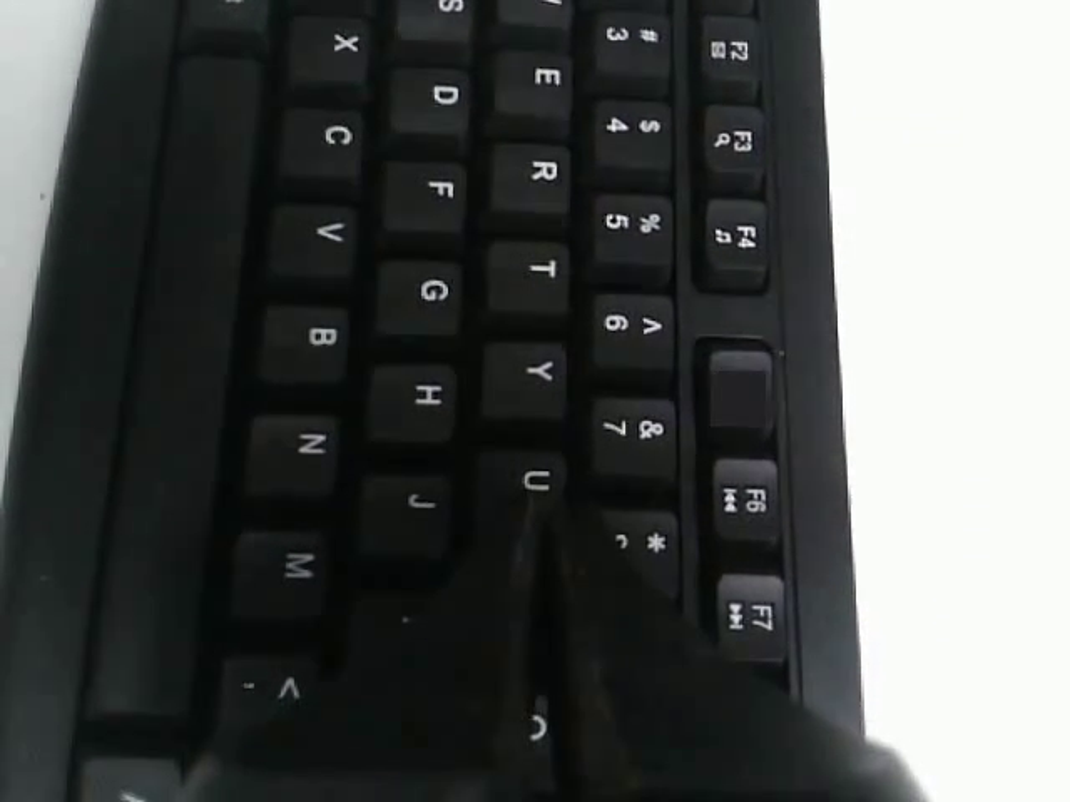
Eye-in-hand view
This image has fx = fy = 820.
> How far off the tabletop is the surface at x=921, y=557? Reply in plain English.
Its height is 0.0 centimetres.
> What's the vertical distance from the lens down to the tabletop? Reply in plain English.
It's 16.2 centimetres up.
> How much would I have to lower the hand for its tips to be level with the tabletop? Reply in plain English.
I'd estimate 3.8 centimetres.
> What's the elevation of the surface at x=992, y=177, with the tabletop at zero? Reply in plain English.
Its height is 0.0 centimetres.
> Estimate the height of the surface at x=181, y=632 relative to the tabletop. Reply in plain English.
Its height is 2.2 centimetres.
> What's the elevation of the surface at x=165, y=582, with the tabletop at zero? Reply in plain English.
It's 2.2 centimetres up.
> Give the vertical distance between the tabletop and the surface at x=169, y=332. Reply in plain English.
Its height is 1.9 centimetres.
